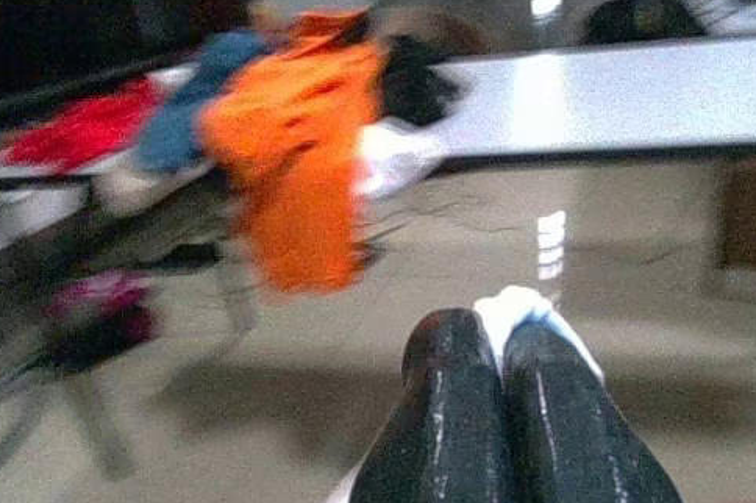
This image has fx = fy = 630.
(1) How long is the cloth at (291, 114) in actual size?
Solution: 40 centimetres
